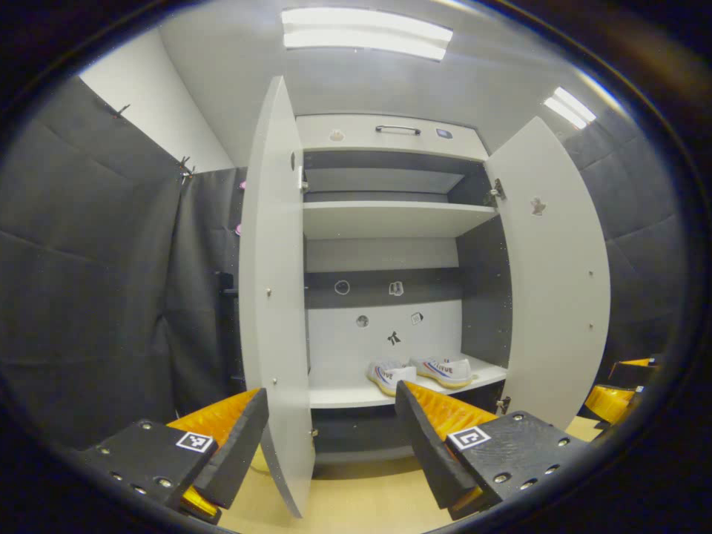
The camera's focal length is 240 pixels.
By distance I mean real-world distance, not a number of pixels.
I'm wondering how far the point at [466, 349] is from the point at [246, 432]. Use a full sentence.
The distance from the point at [246, 432] to the point at [466, 349] is 80.9 cm.
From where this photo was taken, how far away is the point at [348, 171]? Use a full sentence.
The point at [348, 171] lies at roughly 64.8 cm from the camera.
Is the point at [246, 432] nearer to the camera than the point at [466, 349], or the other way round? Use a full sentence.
Between the point at [466, 349] and the point at [246, 432], the one more in the foreground is the point at [246, 432].
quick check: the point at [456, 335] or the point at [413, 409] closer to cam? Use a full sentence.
From the camera's viewpoint, the closer of the point at [456, 335] and the point at [413, 409] is the point at [413, 409].
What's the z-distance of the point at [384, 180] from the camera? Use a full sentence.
The depth at the point at [384, 180] is 71.4 cm.
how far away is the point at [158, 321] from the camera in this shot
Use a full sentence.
The point at [158, 321] sits 73.7 cm from the camera.
